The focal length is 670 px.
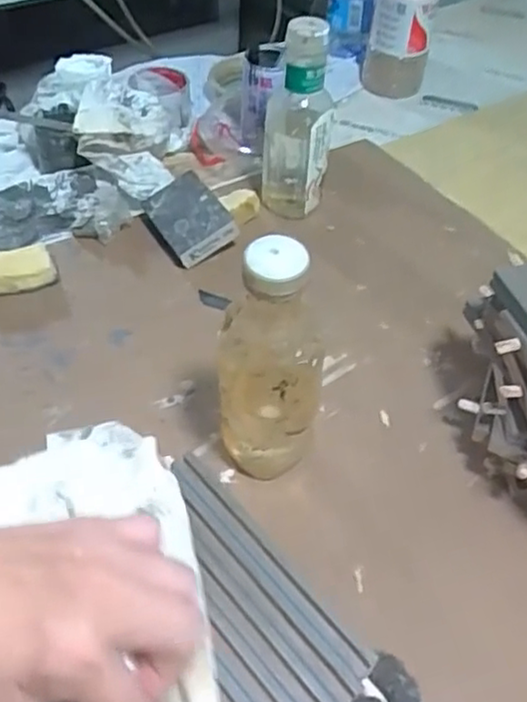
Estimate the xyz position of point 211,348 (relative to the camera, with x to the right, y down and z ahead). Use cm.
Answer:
(-4.8, -0.3, 61.4)

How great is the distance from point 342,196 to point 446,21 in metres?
0.629

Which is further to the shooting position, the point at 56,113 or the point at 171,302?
the point at 56,113

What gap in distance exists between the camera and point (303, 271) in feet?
1.273

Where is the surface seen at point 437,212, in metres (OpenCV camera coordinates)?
(0.192, -0.154, 0.744)

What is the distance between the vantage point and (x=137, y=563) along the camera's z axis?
29.8cm

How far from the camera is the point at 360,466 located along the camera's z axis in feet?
1.807

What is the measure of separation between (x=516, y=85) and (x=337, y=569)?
2.793ft

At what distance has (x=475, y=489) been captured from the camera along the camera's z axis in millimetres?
537

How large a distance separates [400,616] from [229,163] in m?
0.564

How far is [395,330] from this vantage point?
0.642m

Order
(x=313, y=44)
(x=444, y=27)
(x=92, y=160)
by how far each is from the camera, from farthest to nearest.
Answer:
1. (x=444, y=27)
2. (x=92, y=160)
3. (x=313, y=44)

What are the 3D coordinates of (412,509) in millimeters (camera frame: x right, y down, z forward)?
(114, 121, 525)

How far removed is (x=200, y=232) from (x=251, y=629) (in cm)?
42.4

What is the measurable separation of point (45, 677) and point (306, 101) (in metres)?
0.569

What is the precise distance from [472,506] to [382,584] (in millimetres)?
101

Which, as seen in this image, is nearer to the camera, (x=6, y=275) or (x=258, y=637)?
(x=258, y=637)

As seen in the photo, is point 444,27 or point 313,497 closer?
point 313,497

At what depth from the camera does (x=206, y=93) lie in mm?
952

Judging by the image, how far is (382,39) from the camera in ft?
3.048

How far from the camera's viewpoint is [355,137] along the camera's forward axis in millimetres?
921

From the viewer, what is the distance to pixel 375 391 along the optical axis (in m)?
0.600

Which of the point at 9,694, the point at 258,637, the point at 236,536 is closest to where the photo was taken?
the point at 9,694
